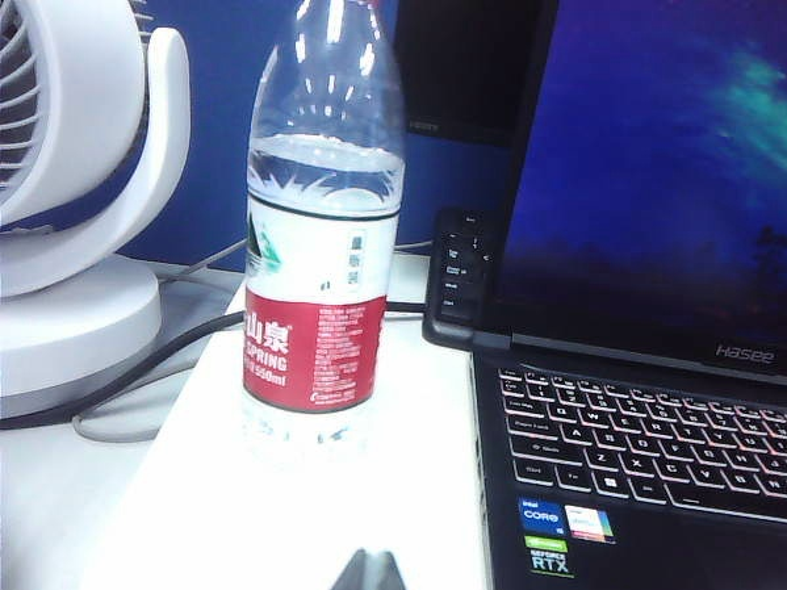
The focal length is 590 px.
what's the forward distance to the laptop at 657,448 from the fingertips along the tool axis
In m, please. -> 0.181 m.
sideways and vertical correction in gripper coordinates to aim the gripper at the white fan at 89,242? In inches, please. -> 8.9 in to the left; 2.9 in down.
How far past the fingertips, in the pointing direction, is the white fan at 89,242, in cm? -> 31.3 cm.
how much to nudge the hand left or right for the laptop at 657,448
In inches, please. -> 5.0 in to the right.
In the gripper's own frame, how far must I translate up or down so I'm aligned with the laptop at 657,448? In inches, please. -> 5.3 in down.
